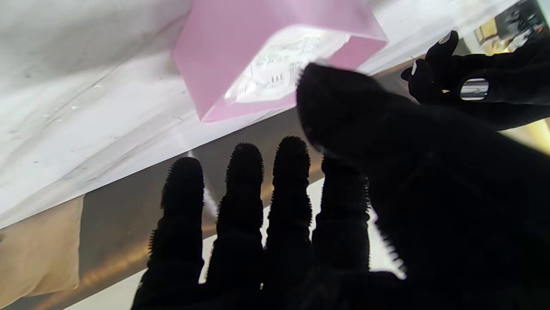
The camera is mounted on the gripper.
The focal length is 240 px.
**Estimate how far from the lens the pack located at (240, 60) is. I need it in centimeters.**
13.3 centimeters.

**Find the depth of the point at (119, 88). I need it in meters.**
0.195 meters.

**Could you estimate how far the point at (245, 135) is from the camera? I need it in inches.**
21.0 inches.

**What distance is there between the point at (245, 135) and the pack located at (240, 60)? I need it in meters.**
0.402 meters.

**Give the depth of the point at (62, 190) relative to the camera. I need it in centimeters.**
36.6 centimeters.

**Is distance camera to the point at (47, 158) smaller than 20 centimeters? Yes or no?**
No.

